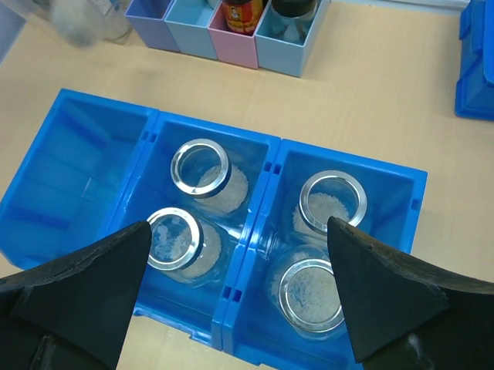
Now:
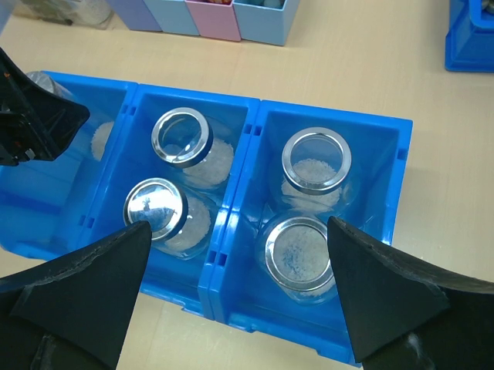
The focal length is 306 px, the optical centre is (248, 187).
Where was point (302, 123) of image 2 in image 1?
[320, 165]
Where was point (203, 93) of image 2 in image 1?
[224, 126]
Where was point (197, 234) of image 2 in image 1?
[208, 261]
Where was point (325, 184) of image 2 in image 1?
hidden
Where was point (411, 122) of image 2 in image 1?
[425, 173]
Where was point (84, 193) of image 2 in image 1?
[93, 209]
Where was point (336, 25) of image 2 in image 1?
[351, 61]
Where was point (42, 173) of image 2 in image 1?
[54, 189]
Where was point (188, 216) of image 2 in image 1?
[203, 246]
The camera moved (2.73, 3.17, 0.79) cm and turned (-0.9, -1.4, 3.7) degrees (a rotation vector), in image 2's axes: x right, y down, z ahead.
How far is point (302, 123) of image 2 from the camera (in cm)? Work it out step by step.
In image 1: (320, 165)
Lens distortion: small
Without the rotation = (320, 165) rotated by (0.9, 1.4, -3.7) degrees = (326, 155)
Shift in y = 155 - 123 = 32 px
Pixels from centre = 155 - 187 = -32 px
Depth = (focal length * move down - pixels from centre * move ahead) / shift = (306 * 3.17 - (-32) * 0.79) / 32 = (970.02 - (-25.28)) / 32 = 995.3 / 32 = 31.1 cm
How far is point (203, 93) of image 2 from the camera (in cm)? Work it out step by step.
In image 1: (224, 126)
Lens distortion: small
Without the rotation = (224, 126) rotated by (0.9, 1.4, -3.7) degrees = (227, 123)
Shift in y = 123 - 93 = 30 px
Pixels from centre = 123 - 187 = -64 px
Depth = (focal length * move down - pixels from centre * move ahead) / shift = (306 * 3.17 - (-64) * 0.79) / 30 = (970.02 - (-50.56)) / 30 = 1020.58 / 30 = 34.0 cm
